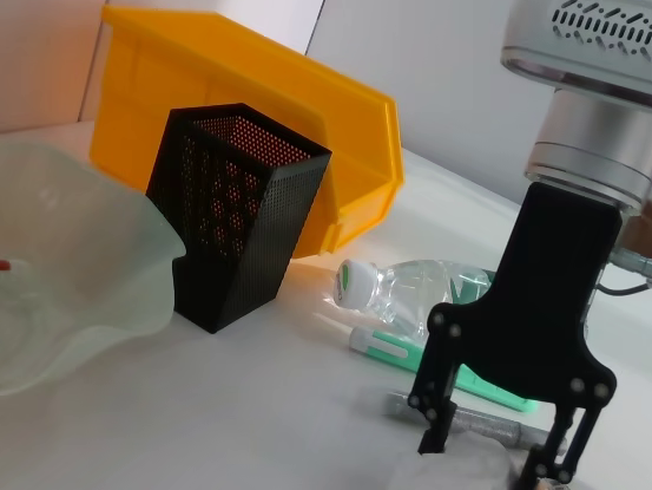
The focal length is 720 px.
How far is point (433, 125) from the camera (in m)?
0.939
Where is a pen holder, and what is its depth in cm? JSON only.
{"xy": [234, 183], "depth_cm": 38.1}
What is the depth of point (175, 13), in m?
0.565
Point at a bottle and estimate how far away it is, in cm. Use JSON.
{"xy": [399, 294], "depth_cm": 45.8}
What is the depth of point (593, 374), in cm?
29.4
